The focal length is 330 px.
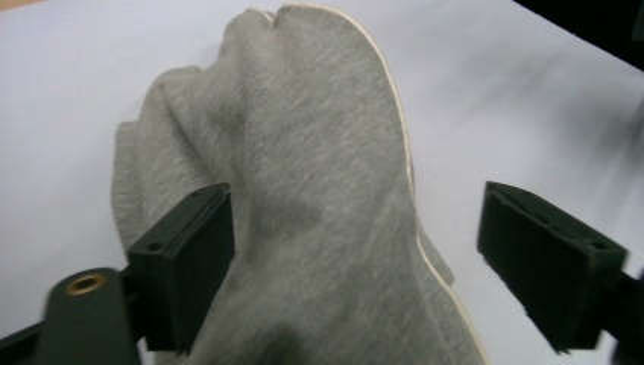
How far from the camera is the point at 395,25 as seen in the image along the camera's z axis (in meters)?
0.35

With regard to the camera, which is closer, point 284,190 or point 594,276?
point 594,276

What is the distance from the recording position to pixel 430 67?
320 millimetres

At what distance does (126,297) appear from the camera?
2.38 inches

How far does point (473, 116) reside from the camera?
291mm

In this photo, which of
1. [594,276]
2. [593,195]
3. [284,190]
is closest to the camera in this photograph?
[594,276]

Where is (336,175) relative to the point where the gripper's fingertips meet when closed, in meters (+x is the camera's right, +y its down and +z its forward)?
(-0.004, -0.009, 0.034)

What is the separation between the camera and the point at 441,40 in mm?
351

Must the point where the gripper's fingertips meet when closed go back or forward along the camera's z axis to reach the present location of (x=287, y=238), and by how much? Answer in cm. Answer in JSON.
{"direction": "forward", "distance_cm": 2.1}

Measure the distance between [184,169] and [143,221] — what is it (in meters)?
0.04

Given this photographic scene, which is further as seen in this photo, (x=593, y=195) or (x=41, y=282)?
(x=593, y=195)

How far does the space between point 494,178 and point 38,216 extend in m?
0.30

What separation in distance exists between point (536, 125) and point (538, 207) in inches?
10.59

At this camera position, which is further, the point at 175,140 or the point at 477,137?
the point at 477,137

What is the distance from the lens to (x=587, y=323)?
65 mm

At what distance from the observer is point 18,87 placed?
0.741ft

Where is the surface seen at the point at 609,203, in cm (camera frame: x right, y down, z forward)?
(23.0, 1.7, 26.0)

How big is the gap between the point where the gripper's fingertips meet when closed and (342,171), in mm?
38

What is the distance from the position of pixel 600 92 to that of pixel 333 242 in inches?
15.16

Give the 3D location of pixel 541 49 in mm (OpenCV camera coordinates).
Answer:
(256, -153, 378)

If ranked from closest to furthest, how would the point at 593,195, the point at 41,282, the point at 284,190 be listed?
the point at 284,190 < the point at 41,282 < the point at 593,195

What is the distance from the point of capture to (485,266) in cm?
21.0

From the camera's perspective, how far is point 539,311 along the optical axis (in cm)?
7.5

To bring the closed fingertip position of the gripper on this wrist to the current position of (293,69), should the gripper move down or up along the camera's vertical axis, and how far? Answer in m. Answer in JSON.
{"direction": "up", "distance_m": 0.066}

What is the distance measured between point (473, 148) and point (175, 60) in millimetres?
253

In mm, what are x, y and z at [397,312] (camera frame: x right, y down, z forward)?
(29, 50, 126)

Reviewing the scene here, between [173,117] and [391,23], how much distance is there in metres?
0.27
